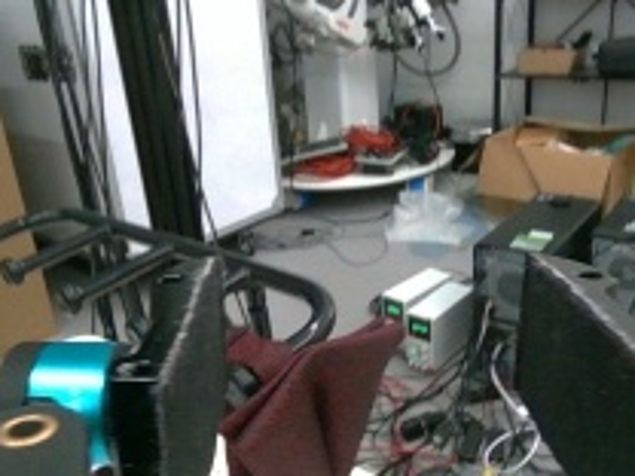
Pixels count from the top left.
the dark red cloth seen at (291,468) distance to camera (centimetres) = 16.8
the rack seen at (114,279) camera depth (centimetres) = 24.8
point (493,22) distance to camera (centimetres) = 313.2
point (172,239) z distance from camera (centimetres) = 26.8
